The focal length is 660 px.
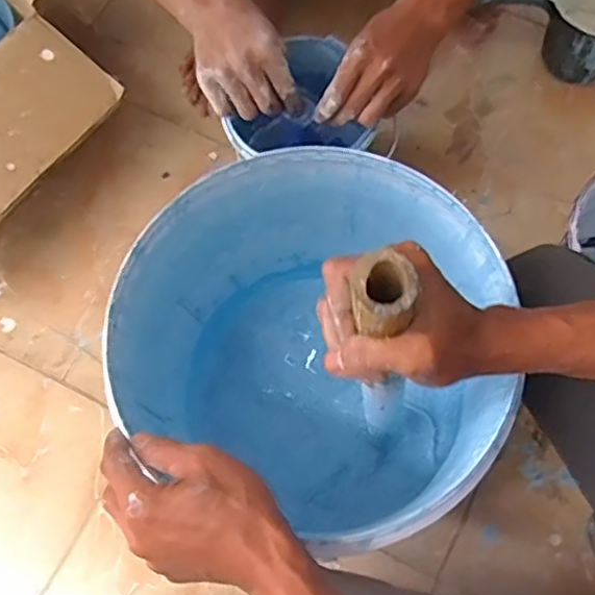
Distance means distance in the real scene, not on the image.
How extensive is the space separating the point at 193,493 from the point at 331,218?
32.4cm

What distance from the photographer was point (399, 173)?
0.525 m

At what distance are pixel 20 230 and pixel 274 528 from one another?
0.718 metres

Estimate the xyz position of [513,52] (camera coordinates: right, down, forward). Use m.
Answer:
(0.332, -0.371, 1.006)

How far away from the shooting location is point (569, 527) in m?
0.740

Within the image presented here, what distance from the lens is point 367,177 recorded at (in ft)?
1.797

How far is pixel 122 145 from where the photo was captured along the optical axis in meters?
1.002

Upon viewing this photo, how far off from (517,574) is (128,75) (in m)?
0.882

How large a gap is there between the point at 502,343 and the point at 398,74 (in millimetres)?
376

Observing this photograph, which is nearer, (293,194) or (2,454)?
(293,194)

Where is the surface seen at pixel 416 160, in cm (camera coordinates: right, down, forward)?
(18.1, -20.2, 98.7)

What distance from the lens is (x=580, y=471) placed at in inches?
21.17

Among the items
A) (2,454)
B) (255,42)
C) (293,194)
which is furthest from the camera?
(2,454)

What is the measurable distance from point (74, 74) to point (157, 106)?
0.501 feet

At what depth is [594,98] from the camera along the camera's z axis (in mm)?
973

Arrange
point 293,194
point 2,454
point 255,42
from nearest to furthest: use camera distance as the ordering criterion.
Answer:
1. point 293,194
2. point 255,42
3. point 2,454

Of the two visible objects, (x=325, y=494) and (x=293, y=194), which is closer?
(x=293, y=194)

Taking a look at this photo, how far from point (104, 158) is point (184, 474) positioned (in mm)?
702

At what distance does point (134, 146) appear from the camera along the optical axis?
0.998 metres

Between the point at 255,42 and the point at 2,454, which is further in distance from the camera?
the point at 2,454

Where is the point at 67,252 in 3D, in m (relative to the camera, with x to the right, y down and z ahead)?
(-0.315, -0.059, 0.938)

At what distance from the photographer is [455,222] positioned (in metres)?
0.524

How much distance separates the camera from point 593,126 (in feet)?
3.136
